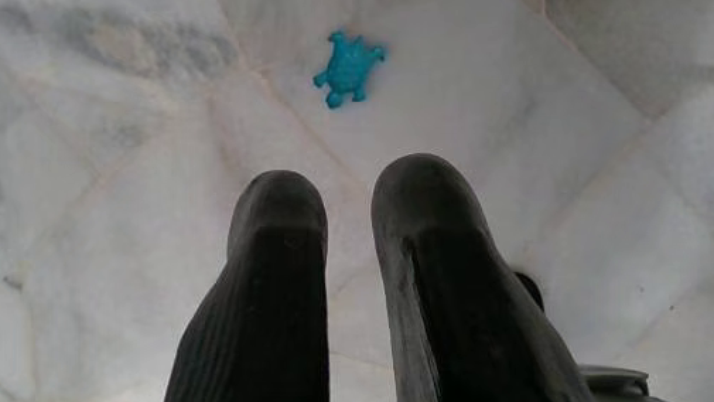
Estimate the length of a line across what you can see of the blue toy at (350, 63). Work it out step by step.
Actual size ≈ 8.9 cm
Edge pixels: (336, 107), (360, 37)
Size in pixels = √((360 - 336)² + (107 - 37)²) = 74 px
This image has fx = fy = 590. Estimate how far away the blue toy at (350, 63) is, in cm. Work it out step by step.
Distance from the camera = focal length × actual size / size in pixels = 590 × 8.9 / 74 = 71.0 cm
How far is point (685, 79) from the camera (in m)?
0.65
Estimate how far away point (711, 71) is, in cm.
64.9
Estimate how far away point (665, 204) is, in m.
0.65
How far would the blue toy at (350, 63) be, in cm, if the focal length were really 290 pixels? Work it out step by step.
Distance from the camera = focal length × actual size / size in pixels = 290 × 8.9 / 74 = 34.9 cm
